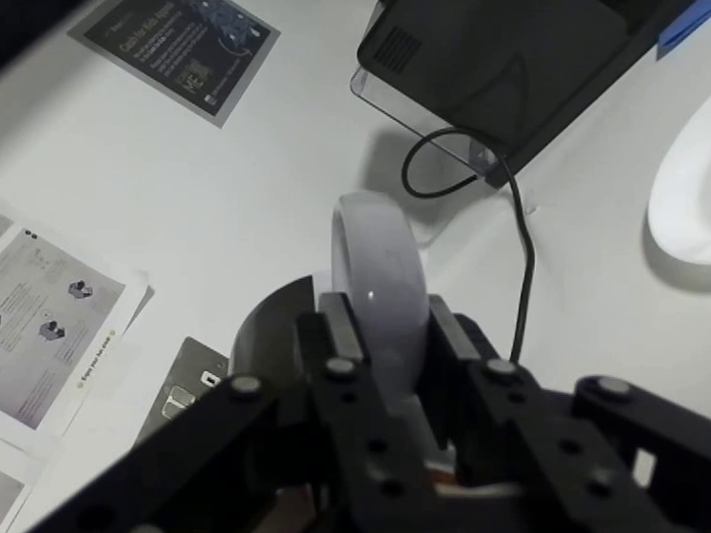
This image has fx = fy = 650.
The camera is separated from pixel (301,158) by 88.6 cm.
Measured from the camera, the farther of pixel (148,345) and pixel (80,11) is pixel (80,11).
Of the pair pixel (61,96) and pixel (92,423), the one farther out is pixel (61,96).
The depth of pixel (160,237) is 66.7 cm.
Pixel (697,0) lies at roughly 64.8 cm from the camera.
